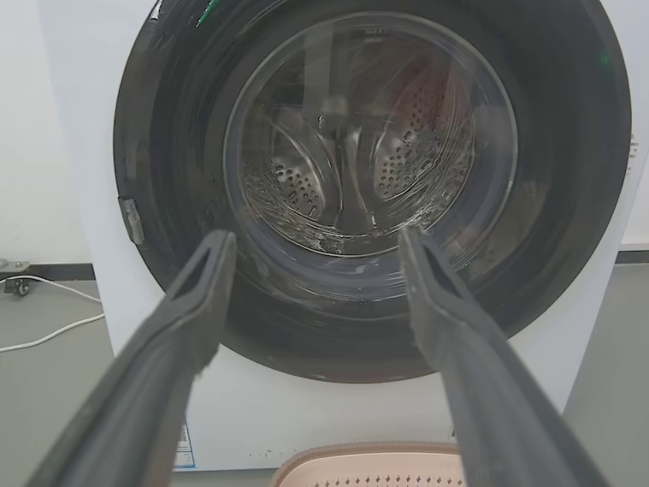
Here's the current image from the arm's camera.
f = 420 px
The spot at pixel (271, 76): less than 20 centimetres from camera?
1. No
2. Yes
1
